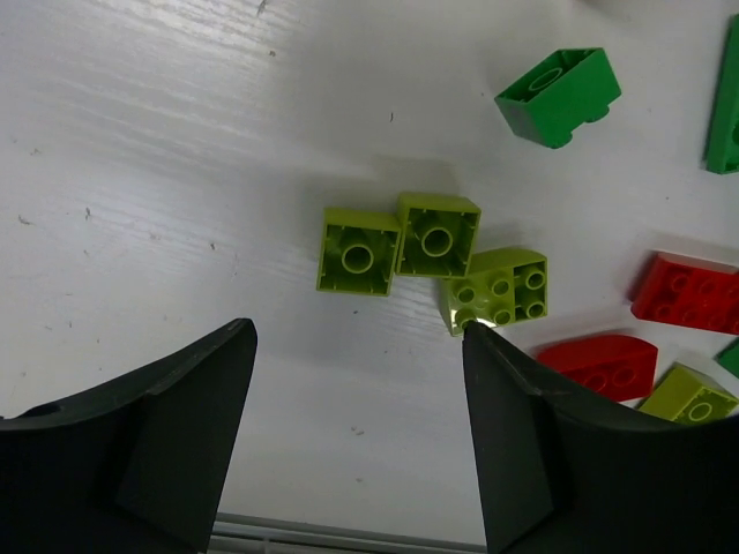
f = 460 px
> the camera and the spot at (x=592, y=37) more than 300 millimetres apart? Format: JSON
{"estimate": false}
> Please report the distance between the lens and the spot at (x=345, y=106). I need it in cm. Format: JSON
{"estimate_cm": 18.1}
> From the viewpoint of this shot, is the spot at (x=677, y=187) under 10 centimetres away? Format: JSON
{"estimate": false}
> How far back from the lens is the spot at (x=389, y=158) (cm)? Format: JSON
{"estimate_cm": 19.2}
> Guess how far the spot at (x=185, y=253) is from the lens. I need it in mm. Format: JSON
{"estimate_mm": 200}
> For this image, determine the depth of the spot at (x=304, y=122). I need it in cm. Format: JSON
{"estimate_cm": 18.2}
